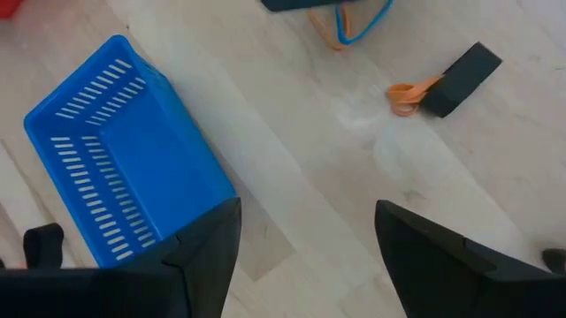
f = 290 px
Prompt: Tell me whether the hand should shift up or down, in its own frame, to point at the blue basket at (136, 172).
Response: down

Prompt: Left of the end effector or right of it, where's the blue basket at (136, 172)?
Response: left

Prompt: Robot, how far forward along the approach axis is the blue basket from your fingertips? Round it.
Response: 6 in

